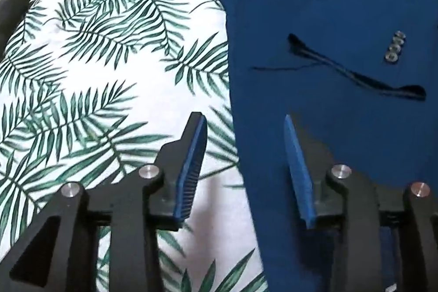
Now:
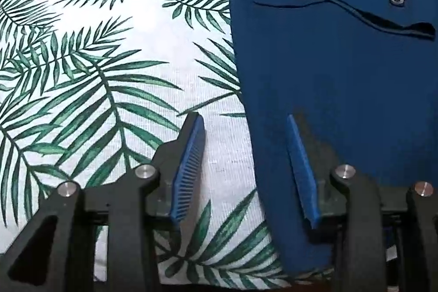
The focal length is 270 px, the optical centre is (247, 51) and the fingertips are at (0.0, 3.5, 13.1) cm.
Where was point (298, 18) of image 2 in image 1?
[294, 81]
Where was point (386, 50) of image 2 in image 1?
[376, 115]
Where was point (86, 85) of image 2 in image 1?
[99, 156]
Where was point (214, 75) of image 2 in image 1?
[215, 147]
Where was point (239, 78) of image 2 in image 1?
[237, 148]
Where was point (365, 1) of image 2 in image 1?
[359, 60]
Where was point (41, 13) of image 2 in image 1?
[47, 67]
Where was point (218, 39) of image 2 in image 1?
[218, 106]
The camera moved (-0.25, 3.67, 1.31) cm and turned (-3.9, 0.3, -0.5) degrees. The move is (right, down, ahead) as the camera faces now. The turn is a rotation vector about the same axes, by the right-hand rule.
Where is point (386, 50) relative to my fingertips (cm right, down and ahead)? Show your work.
Match in image 1: (376, 115)
Lens distortion: too large to triangulate
Depth ≈ 16.9 cm
Right of the camera ≈ 9.6 cm
Down from the camera ≈ -0.1 cm
From the fingertips = (right, down, depth) - fingertips = (9.6, -0.1, 16.9) - (0.0, 3.5, 13.1) = (9.6, -3.6, 3.8) cm
Between the fingers? no
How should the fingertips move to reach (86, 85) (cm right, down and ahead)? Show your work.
Match in image 1: (99, 156)
Lens distortion: too large to triangulate
Depth ≈ 13.6 cm
Right of the camera ≈ -9.4 cm
Down from the camera ≈ 2.0 cm
From the fingertips = (right, down, depth) - fingertips = (-9.4, 2.0, 13.6) - (0.0, 3.5, 13.1) = (-9.4, -1.5, 0.5) cm
Between the fingers? no
